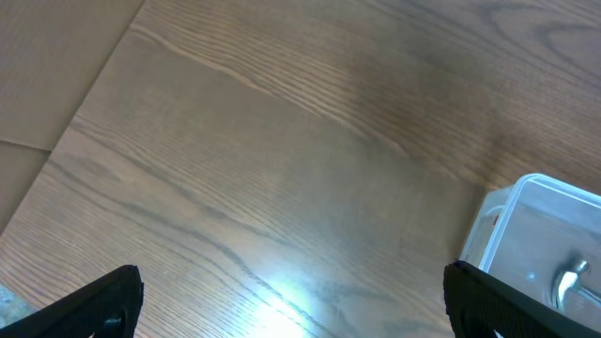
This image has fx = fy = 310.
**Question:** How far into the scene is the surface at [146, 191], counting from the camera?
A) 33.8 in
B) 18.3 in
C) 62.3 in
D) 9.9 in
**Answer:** B

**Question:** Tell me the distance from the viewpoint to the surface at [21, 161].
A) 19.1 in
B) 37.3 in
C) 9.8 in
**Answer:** A

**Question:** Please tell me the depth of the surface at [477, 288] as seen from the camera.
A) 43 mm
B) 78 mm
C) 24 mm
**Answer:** B

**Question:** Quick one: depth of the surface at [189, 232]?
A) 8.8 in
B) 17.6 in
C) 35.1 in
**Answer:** B

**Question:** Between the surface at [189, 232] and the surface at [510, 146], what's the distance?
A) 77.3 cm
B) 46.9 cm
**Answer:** B

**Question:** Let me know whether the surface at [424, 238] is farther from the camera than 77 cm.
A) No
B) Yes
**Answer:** A

